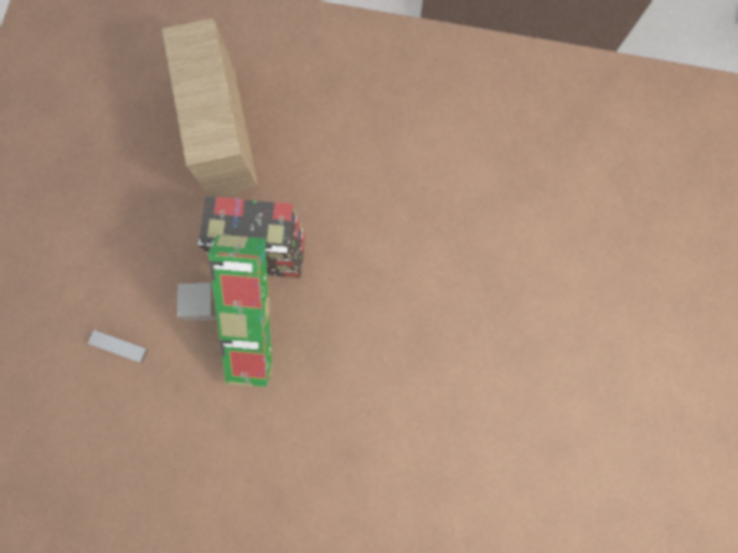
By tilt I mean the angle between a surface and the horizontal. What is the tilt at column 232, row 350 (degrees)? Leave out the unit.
51
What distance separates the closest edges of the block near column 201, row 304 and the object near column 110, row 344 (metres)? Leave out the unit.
0.052
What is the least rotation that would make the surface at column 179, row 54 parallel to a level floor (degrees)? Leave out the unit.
0
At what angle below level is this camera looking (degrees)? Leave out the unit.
78
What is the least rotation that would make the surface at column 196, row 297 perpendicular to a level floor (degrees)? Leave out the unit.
90
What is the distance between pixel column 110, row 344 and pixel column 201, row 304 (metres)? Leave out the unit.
0.116
